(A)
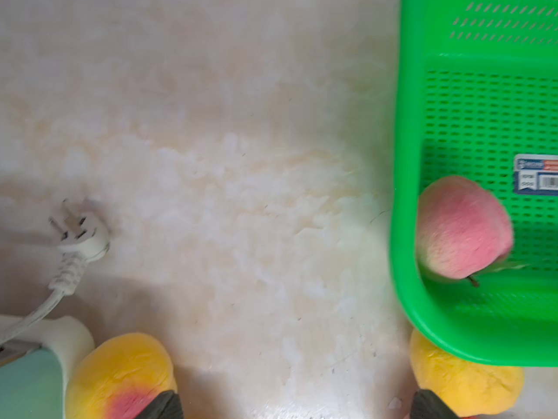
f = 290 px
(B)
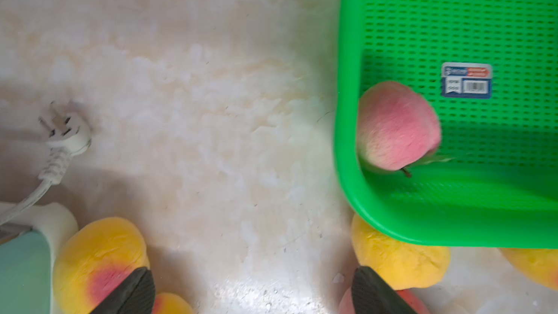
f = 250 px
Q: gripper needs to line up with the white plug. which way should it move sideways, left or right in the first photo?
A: left
